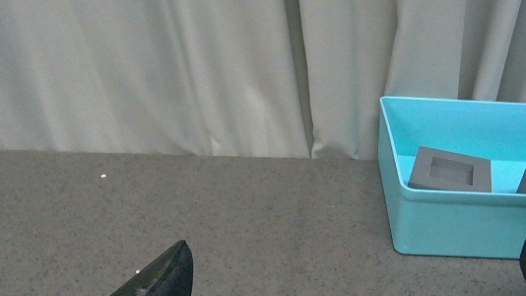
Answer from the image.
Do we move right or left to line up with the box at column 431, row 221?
right
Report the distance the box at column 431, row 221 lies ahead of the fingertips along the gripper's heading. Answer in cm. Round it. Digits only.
27
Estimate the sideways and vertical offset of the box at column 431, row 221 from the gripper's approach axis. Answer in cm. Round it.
right by 12, down by 19
